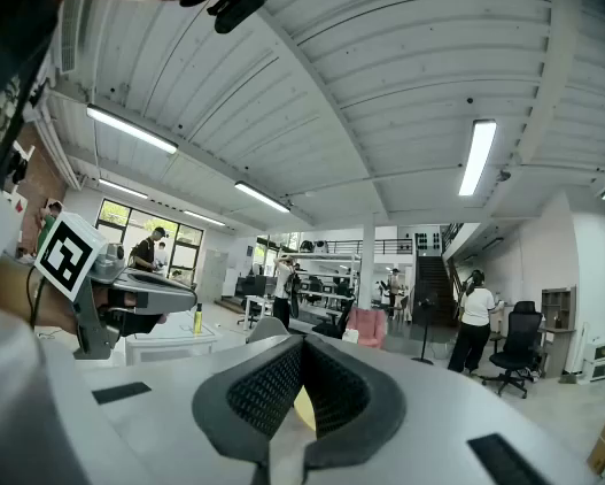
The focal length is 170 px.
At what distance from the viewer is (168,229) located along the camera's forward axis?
508.5cm

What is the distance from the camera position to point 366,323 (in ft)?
9.032

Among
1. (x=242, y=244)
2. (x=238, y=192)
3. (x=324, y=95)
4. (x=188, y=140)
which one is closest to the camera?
(x=324, y=95)

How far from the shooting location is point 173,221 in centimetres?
520.7

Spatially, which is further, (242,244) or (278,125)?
(242,244)

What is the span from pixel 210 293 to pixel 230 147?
16.525 ft

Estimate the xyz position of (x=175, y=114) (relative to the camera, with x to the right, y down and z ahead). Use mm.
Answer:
(-1543, -1572, 1582)

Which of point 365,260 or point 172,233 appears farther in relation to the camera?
point 172,233

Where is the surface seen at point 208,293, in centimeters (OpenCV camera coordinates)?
(-327.0, 174.9, 548.6)

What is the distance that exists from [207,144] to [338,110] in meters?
1.863

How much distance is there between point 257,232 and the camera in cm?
537.2

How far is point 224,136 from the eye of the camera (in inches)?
79.29

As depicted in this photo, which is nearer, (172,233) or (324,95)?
(324,95)

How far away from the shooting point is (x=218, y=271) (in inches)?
225.27

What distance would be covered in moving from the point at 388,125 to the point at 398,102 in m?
0.299

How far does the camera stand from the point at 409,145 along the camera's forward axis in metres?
1.723

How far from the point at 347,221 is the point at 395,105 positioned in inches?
114.49

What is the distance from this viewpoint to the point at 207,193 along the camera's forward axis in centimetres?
378.2

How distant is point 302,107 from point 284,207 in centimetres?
189.0

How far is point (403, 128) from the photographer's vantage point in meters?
1.520

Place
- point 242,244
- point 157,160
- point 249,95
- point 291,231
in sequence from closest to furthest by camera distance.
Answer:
point 249,95 < point 157,160 < point 291,231 < point 242,244

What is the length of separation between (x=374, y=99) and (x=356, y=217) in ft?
9.242

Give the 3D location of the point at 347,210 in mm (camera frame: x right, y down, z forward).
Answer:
(1007, -717, 3842)
